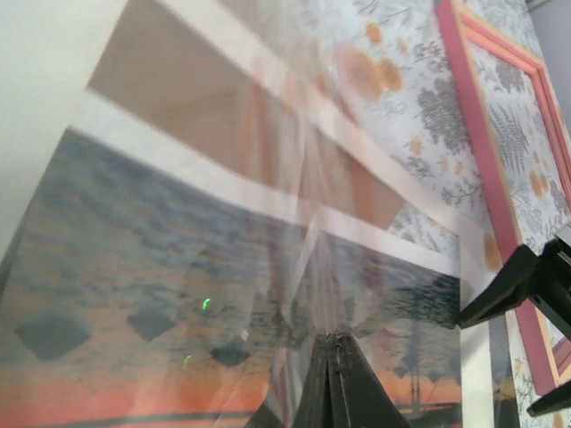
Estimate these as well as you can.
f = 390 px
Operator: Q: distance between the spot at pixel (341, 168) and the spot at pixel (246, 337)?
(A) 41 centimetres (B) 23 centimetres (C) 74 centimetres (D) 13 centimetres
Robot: D
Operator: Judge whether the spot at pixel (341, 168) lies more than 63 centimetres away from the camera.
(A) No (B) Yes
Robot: A
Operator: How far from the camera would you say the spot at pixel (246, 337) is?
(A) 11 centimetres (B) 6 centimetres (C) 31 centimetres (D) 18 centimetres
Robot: D
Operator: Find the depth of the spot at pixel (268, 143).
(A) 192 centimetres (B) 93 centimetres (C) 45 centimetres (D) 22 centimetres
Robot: D
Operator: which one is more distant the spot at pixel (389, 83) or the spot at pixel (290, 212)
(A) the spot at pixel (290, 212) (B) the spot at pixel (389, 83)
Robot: B
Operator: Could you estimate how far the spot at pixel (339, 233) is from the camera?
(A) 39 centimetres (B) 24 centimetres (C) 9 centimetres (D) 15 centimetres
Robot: B
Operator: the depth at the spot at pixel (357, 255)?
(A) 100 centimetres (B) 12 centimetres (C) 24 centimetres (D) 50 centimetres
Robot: C
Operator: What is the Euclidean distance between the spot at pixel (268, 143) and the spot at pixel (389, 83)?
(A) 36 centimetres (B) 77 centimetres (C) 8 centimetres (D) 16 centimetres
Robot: D
